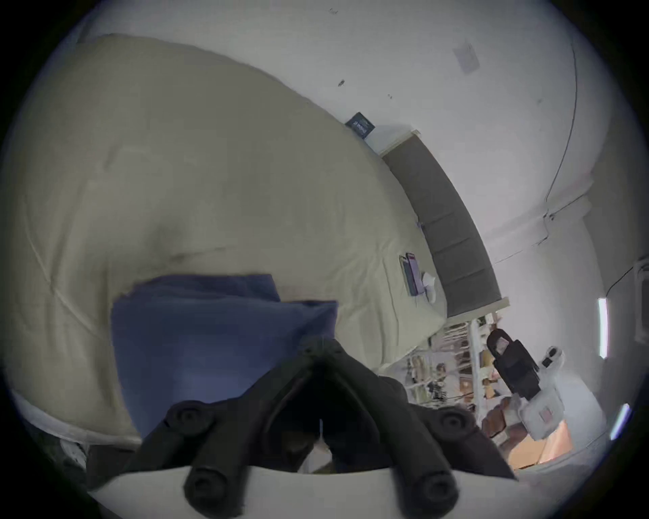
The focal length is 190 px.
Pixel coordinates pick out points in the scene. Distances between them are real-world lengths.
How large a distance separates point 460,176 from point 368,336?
6.849ft

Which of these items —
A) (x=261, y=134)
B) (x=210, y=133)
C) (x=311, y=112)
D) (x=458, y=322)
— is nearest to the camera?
(x=210, y=133)

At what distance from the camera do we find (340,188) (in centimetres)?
48.9

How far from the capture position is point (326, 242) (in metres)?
0.35

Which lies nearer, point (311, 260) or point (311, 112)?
point (311, 260)

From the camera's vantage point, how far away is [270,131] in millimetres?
370

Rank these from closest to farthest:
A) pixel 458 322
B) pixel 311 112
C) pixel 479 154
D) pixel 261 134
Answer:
1. pixel 261 134
2. pixel 311 112
3. pixel 458 322
4. pixel 479 154

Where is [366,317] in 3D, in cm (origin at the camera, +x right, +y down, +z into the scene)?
(8.1, 11.4, 36.2)

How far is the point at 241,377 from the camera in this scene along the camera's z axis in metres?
0.14

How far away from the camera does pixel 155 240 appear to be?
0.15m

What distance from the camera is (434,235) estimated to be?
87.1cm

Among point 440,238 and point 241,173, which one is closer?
point 241,173

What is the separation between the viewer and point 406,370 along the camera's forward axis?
1.37 metres

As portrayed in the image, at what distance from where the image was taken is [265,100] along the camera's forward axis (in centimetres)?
42.7

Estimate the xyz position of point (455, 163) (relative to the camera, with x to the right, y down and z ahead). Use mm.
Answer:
(1237, -921, 1391)

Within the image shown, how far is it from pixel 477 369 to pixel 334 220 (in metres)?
1.05

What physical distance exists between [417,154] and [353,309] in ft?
3.68

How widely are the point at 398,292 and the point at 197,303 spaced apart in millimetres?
499

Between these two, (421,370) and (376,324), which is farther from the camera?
(421,370)

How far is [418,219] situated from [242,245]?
956mm

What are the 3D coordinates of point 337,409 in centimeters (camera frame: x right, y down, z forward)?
(0.6, 6.9, 7.1)

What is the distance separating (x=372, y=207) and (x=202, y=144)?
510 mm

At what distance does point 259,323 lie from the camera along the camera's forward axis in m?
0.17
